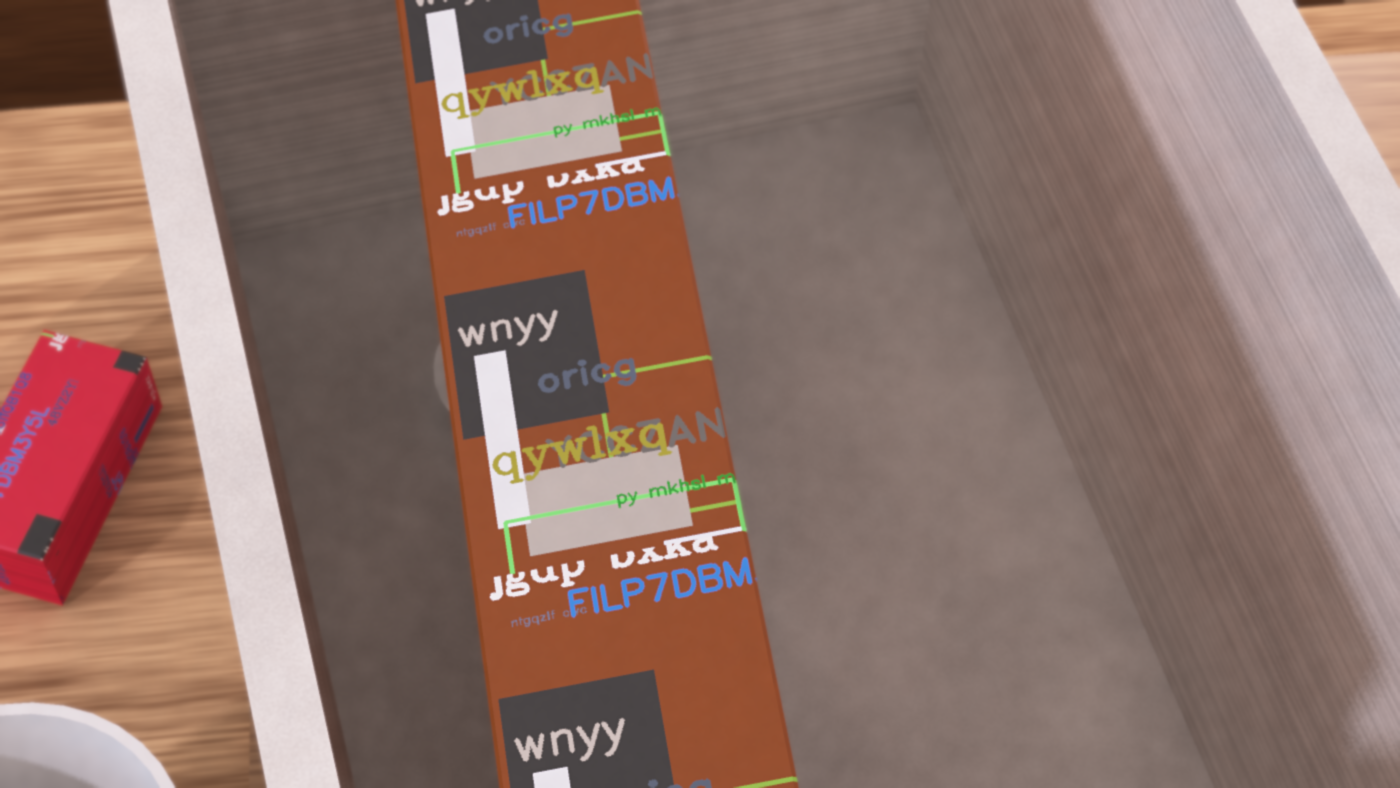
**I'd like to know how much farther point (899, 78) is than the box at (67, 457) from where the camera is. Answer in meters. Just the number.**
0.103

**Next: point (1350, 25) or point (1041, 582), which is closer to the camera?**
point (1041, 582)

**Order point (823, 303) and point (1358, 348) by distance to the camera: which is closest?**
point (1358, 348)

**Figure out whether point (524, 503) or point (1091, 410) is nearer the camera.**
point (524, 503)

**Give an estimate of the distance between point (1041, 582) and the box at (67, 457). Answer in meters. Just the number.**
0.290

